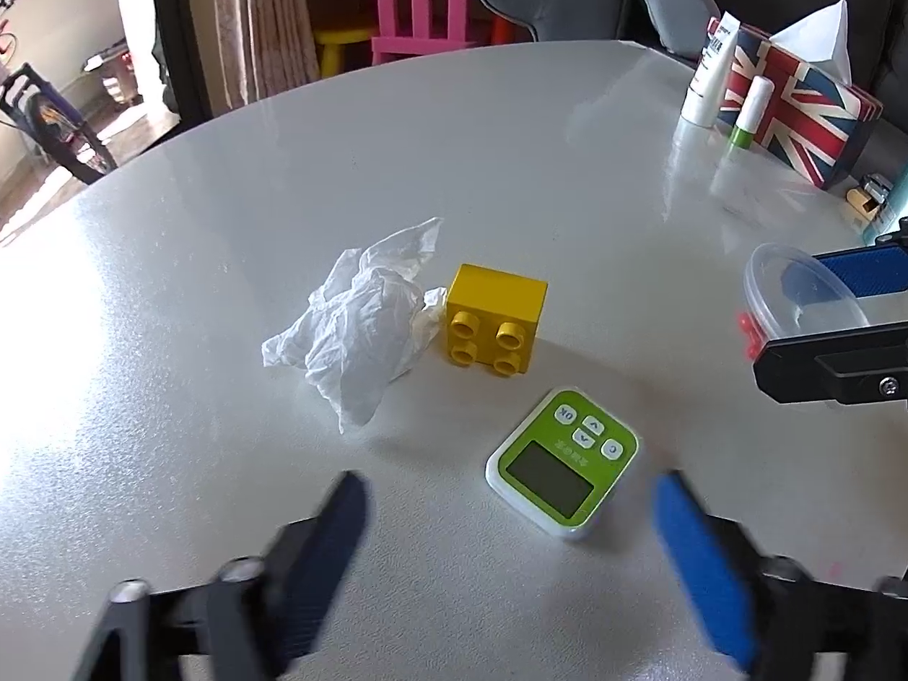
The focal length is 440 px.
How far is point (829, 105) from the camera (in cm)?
24.7
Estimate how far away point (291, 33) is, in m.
0.83
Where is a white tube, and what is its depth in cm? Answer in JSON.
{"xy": [713, 72], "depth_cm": 27.8}
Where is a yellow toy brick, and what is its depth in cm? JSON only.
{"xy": [496, 319], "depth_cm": 14.6}
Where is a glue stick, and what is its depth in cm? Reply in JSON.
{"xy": [751, 112], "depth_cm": 28.5}
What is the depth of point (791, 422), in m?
0.17
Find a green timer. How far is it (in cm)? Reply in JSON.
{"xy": [563, 460], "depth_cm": 14.3}
